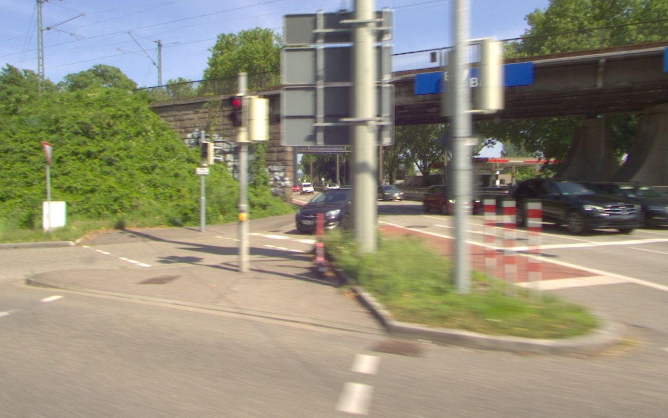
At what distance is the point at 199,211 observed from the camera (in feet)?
63.0

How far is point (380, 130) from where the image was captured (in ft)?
30.6

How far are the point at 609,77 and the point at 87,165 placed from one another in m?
23.1

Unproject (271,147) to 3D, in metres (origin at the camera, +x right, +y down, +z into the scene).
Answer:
(-3.52, -3.30, 25.67)

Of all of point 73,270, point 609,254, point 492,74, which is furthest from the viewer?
point 609,254

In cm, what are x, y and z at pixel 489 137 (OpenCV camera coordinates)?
(2343, -1043, 7071)

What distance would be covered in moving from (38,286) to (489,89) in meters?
7.12

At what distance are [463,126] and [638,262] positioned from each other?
5688 millimetres

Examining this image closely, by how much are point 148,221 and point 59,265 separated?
27.0 ft

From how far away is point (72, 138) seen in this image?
2337cm

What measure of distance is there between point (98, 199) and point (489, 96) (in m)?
16.9

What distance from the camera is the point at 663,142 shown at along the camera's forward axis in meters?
21.3

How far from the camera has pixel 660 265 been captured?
865 cm

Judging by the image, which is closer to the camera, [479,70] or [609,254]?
[479,70]

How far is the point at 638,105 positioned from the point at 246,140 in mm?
25445

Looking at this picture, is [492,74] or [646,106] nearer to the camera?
[492,74]

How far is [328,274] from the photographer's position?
8.19 m

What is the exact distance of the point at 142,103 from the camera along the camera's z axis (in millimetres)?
26662

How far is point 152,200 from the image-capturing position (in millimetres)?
19202

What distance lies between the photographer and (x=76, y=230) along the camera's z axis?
1460 centimetres

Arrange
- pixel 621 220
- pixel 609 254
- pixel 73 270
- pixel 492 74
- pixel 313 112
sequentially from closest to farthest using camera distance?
1. pixel 492 74
2. pixel 73 270
3. pixel 313 112
4. pixel 609 254
5. pixel 621 220

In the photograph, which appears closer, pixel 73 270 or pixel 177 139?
pixel 73 270

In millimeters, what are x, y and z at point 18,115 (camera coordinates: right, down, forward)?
(-17578, -5014, 25374)
